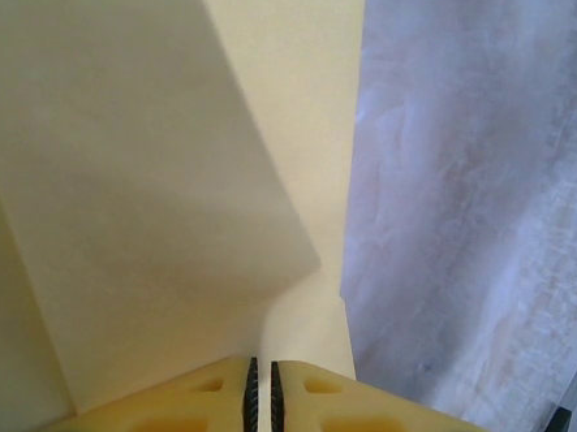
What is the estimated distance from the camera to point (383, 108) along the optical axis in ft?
0.365

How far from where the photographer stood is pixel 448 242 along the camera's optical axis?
6.34 inches

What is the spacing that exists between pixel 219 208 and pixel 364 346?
7.1 centimetres

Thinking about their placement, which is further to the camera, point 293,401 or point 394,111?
point 394,111

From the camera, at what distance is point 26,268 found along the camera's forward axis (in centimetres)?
5.9

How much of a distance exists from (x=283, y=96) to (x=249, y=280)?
3.2 centimetres

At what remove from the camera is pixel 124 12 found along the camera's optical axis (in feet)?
0.195

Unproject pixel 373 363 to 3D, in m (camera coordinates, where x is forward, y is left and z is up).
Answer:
(0.142, -0.023, -0.040)

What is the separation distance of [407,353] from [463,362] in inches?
2.35

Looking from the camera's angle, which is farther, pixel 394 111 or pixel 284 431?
pixel 394 111

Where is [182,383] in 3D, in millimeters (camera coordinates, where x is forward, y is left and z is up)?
(80, 16, -26)

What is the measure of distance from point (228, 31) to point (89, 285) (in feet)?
0.132

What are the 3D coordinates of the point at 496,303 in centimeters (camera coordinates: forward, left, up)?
(22.2, -8.8, -3.7)

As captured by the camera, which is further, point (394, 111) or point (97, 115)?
point (394, 111)

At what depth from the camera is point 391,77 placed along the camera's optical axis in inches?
4.34

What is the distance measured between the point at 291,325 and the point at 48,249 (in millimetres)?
57

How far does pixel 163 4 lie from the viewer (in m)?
0.063

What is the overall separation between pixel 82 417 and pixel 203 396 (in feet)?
0.055

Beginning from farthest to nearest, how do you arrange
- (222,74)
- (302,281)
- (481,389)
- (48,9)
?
(481,389), (302,281), (222,74), (48,9)

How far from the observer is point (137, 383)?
0.077 m

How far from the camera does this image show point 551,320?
1.075 feet

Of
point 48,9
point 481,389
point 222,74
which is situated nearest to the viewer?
point 48,9

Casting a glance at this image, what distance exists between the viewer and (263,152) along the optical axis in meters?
0.085
